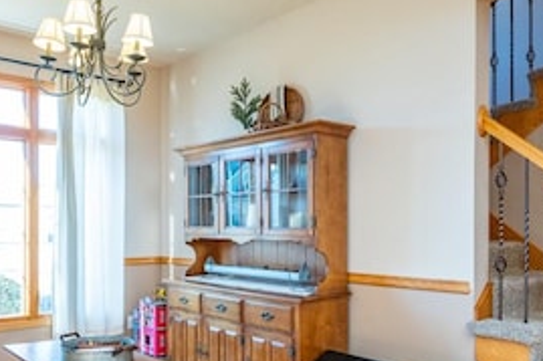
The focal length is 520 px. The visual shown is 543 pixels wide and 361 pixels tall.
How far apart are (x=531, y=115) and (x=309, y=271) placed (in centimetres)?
182

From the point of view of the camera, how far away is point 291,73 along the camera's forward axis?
13.3ft

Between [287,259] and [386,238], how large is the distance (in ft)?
2.92

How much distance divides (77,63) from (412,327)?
238 centimetres

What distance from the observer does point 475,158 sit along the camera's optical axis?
307 cm

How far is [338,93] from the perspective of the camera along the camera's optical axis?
3740mm

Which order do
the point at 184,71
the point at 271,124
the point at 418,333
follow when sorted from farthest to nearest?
the point at 184,71
the point at 271,124
the point at 418,333

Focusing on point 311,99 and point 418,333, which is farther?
point 311,99

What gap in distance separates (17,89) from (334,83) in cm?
257

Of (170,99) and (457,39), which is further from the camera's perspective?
(170,99)

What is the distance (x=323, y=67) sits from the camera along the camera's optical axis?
3.85m

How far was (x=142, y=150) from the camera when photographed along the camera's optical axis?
16.3 ft

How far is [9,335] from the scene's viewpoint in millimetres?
3919

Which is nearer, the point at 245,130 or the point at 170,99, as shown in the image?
the point at 245,130

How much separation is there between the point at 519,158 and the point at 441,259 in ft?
4.60

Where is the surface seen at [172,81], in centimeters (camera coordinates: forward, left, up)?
(514, 99, 94)

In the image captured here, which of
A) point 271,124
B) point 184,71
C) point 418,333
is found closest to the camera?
point 418,333

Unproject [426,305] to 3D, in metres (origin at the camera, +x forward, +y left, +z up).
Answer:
(3.15, -0.87, -0.74)

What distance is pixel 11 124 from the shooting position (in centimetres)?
414

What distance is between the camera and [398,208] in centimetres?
334

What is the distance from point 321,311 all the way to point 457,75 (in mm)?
1545

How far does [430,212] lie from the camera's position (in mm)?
3200

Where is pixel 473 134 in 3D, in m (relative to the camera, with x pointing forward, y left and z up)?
(3.08, -1.05, 0.23)
